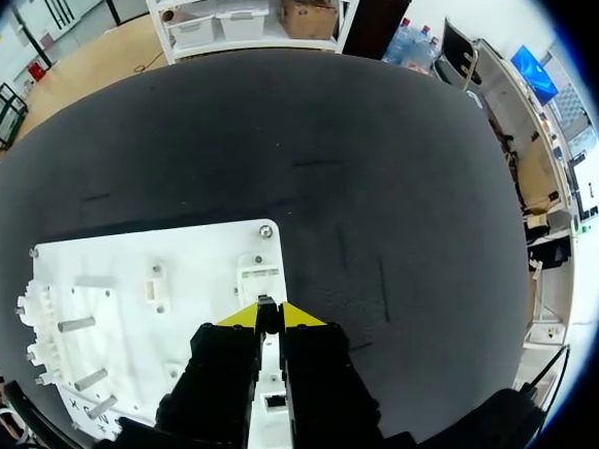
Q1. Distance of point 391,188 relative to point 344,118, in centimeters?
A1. Roughly 8.4 centimeters.

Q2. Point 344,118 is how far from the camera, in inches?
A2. The depth is 7.9 inches.

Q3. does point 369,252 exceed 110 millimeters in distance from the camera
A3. yes

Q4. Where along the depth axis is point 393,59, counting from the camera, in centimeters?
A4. Somewhere near 113.3 centimeters.

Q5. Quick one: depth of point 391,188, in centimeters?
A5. Somewhere near 19.0 centimeters.

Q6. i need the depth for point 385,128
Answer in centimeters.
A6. Close to 20.7 centimeters.

